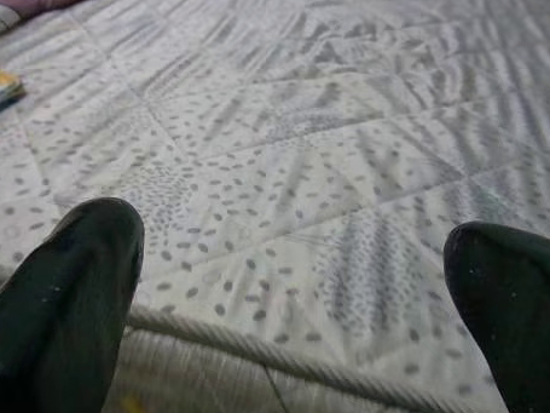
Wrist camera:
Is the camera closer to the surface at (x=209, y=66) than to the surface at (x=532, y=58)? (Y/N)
Y

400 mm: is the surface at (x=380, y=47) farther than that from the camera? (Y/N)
Y

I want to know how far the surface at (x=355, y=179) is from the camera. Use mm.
Estimated at 359 mm.

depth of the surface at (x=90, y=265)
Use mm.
Roughly 73 mm from the viewpoint.

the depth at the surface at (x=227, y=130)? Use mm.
392 mm, roughly.

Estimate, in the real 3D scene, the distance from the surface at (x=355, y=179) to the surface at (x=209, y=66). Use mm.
Straight line: 207 mm.

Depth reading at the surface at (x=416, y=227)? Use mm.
About 326 mm.

